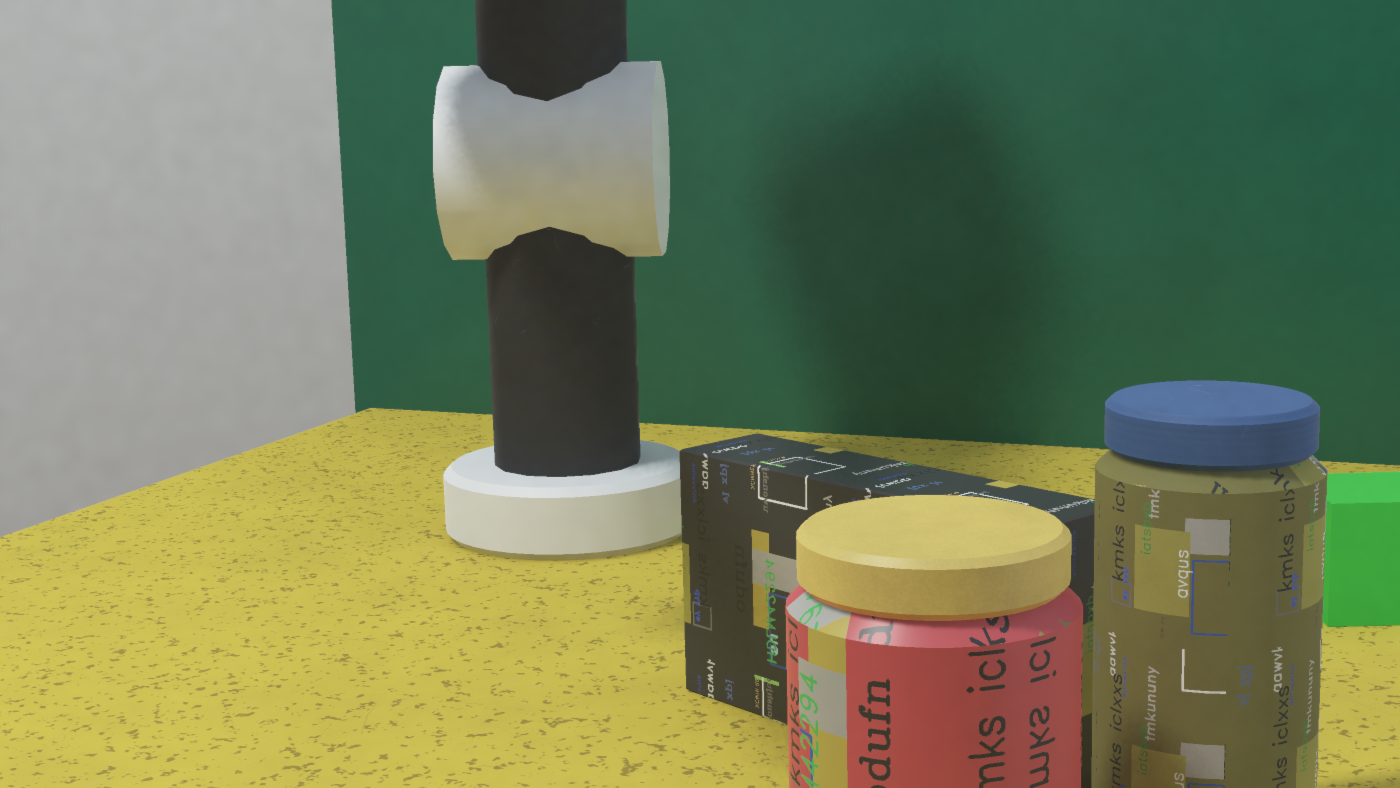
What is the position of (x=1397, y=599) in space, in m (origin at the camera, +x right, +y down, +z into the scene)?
(0.279, 0.082, 0.785)

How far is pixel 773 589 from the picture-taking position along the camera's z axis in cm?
68.7

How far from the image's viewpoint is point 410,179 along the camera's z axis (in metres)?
1.26

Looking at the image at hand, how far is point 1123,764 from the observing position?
550 mm

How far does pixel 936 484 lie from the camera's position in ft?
2.13

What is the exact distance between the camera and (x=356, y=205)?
4.212 ft

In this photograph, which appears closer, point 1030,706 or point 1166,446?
point 1030,706

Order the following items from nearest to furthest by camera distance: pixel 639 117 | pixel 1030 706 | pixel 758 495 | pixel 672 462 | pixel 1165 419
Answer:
pixel 1030 706 < pixel 1165 419 < pixel 758 495 < pixel 639 117 < pixel 672 462

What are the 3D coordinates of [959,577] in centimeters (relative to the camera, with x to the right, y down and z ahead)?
(6.1, 4.3, 45.8)

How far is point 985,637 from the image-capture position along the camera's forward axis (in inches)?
18.12

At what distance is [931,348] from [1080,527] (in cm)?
55.3

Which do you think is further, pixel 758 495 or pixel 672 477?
pixel 672 477

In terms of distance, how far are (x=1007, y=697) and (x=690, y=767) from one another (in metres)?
0.21

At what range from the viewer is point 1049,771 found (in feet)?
1.55

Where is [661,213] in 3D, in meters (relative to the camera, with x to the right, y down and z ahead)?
(-0.018, -0.086, 0.932)

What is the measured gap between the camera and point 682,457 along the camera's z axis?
71.4cm

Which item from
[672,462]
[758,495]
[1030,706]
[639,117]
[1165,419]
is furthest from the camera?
[672,462]

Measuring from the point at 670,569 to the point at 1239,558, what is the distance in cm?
40.6

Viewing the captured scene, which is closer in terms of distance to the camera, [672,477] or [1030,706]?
[1030,706]

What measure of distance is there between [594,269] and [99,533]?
0.961 ft

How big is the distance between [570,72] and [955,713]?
19.96 inches

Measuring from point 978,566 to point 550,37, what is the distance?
1.643ft

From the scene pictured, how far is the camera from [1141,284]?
43.31 inches
